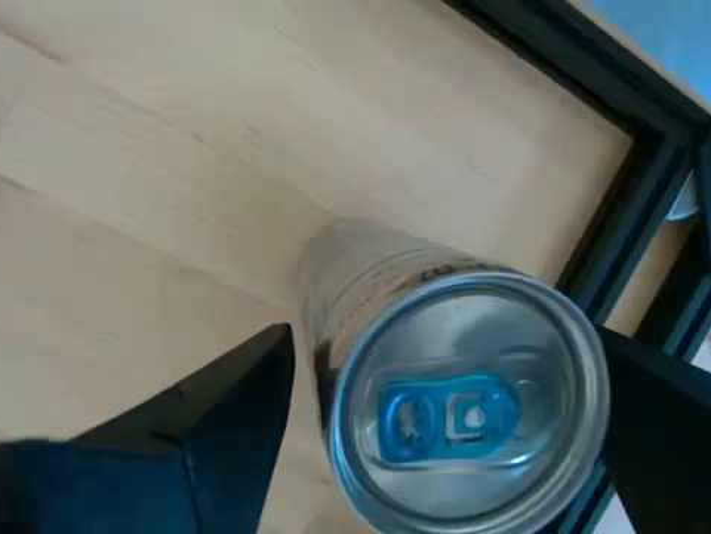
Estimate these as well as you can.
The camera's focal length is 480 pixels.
Q: the depth at the can @ <462, 408>?
A: It's roughly 0.085 metres from the lens.
Q: the depth at the spot at <514, 475>?
A: It's roughly 0.087 metres from the lens.
Q: the depth at the spot at <317, 236>?
A: It's roughly 0.210 metres from the lens.
